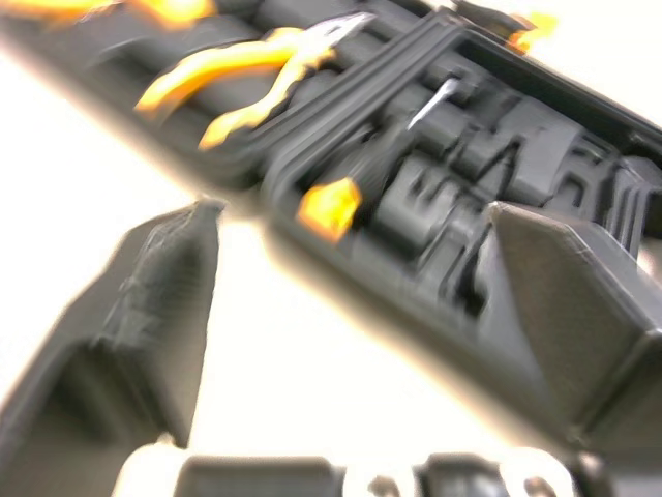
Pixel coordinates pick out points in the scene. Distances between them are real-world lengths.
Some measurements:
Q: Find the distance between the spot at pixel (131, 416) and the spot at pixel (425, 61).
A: approx 24.3 centimetres
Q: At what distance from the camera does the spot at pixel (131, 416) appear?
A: 6.5 centimetres or so.
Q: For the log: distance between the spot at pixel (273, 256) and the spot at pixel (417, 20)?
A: That's roughly 19.8 centimetres.
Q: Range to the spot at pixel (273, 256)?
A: It's 17.3 centimetres away.
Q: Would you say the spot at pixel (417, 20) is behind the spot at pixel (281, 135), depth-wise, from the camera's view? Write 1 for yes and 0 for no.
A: 1
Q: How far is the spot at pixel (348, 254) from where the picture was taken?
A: Approximately 15.9 centimetres.
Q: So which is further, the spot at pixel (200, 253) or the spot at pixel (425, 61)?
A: The spot at pixel (425, 61), I'd say.
